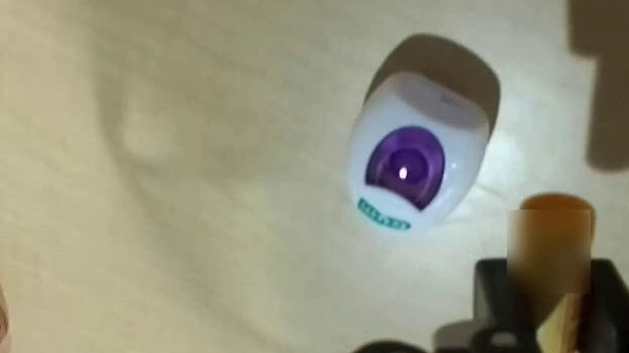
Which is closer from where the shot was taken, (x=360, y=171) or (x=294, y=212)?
(x=360, y=171)

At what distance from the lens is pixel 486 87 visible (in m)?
0.216

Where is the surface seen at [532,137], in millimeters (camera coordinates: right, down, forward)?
(66, -12, 219)

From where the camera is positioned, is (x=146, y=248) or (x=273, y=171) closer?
(x=273, y=171)

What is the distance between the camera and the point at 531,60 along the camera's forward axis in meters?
0.208

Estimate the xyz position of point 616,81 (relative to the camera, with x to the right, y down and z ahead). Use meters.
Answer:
(0.085, -0.027, 0.202)

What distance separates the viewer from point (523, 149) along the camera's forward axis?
0.728ft

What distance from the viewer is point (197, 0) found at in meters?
0.235

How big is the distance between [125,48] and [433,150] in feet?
0.361

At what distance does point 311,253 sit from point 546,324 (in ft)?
0.428

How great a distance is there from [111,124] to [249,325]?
3.67 inches

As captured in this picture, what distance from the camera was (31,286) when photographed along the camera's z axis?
0.327m

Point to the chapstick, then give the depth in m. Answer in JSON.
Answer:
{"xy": [555, 250], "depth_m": 0.147}

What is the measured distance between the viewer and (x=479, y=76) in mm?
215

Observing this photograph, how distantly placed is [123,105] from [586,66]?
15.2 centimetres

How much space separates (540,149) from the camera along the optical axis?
0.220 metres

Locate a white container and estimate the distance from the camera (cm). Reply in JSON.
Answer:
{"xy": [418, 161], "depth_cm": 20.3}

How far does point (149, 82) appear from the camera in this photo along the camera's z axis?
0.256 meters

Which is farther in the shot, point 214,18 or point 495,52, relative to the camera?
point 214,18
